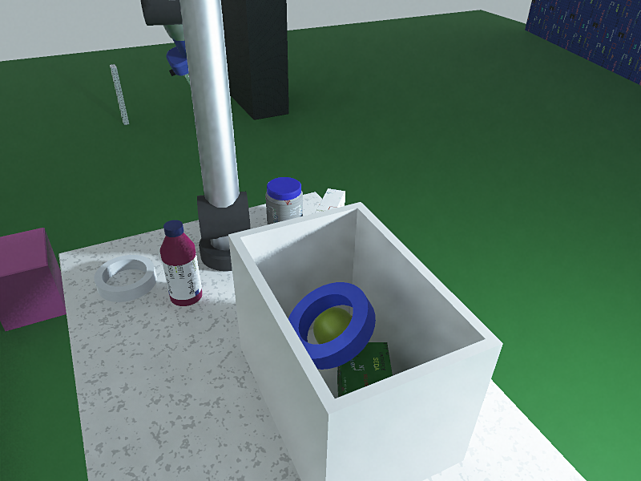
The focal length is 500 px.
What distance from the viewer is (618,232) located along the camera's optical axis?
232.2cm

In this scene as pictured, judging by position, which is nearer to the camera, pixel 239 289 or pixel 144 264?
pixel 239 289

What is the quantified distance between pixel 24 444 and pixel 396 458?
51.62 inches

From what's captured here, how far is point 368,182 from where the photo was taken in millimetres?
2659

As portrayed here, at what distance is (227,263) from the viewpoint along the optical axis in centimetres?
93.0

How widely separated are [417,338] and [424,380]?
168 mm

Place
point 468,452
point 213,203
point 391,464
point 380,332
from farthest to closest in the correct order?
point 213,203, point 380,332, point 468,452, point 391,464

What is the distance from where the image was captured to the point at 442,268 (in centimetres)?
209.0

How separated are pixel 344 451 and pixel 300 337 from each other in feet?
0.542

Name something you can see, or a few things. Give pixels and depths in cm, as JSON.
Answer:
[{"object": "bottle", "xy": [180, 265], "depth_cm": 81.7}]

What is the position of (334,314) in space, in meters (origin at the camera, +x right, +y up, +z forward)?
(0.018, -0.097, 0.661)

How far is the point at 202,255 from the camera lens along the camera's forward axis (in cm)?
94.5

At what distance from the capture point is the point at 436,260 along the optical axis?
2.137 meters

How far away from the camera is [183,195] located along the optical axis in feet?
8.283

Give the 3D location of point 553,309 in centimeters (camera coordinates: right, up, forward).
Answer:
(88.1, -25.9, 190.8)

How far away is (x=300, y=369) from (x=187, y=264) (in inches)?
15.41

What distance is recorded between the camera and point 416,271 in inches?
24.29

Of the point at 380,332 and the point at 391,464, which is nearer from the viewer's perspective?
the point at 391,464
